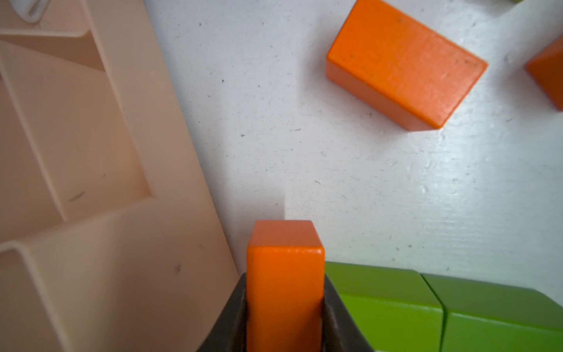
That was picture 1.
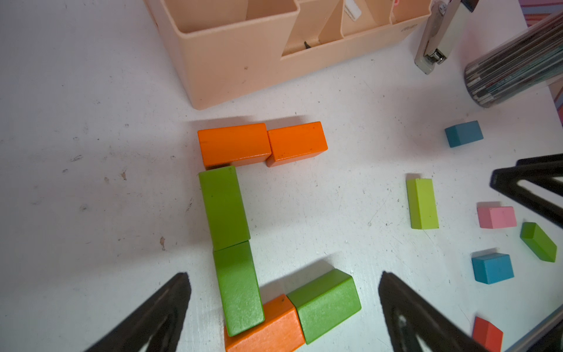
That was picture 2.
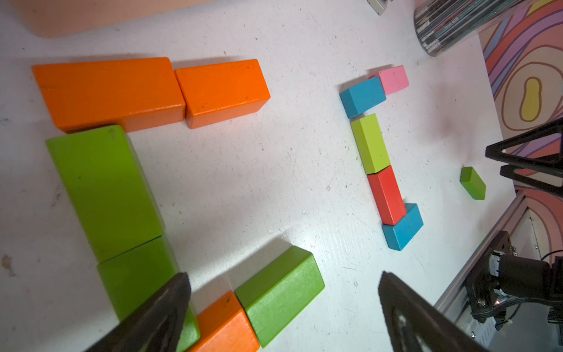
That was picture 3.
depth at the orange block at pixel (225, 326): 117 mm
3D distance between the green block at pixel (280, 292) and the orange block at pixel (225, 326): 38 mm
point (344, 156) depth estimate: 215 mm
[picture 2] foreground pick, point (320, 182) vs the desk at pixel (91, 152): The desk at pixel (91, 152)
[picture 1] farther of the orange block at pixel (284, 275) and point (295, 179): Point (295, 179)
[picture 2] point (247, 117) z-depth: 204 mm
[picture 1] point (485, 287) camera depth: 112 mm
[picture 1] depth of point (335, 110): 120 mm
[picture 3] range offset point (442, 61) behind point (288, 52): 158 mm
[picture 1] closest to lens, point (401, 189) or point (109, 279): Point (109, 279)
